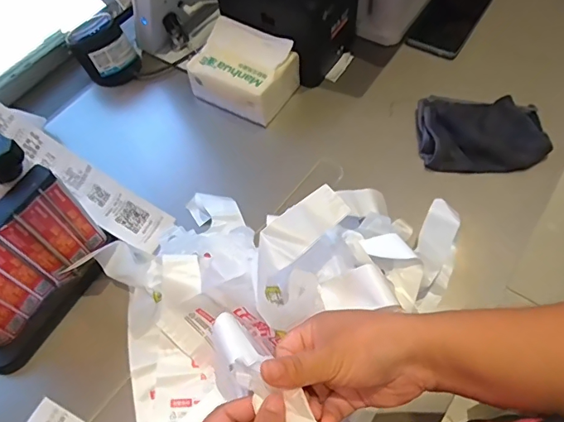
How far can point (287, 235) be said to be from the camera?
357 mm

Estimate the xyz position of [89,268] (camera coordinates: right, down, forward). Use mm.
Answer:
(-207, 62, 499)

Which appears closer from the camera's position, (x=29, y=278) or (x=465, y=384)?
(x=465, y=384)

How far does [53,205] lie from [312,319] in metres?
0.264

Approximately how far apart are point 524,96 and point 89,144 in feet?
3.000

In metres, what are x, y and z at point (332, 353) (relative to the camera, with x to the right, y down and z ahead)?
(0.033, 0.093, 0.302)

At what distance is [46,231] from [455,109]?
0.487 m

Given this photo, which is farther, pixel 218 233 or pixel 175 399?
pixel 218 233

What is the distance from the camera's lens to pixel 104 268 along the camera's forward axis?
1.584ft

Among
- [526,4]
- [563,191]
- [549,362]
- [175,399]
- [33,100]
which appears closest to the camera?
[549,362]

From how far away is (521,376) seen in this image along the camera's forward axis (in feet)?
0.918

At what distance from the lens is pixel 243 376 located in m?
0.307

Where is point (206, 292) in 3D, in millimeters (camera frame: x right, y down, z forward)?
(-67, 73, 414)

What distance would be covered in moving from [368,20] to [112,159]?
1.441 ft

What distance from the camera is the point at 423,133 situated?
0.564 metres

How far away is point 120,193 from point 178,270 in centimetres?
15.1

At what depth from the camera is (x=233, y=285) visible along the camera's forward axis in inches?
15.62

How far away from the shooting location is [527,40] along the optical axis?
3.156 feet

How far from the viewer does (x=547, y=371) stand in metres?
0.274

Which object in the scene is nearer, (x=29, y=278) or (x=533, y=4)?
(x=29, y=278)

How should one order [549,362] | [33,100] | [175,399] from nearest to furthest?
[549,362] → [175,399] → [33,100]

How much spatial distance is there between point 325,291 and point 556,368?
17.1 cm

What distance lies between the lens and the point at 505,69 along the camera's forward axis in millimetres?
1006
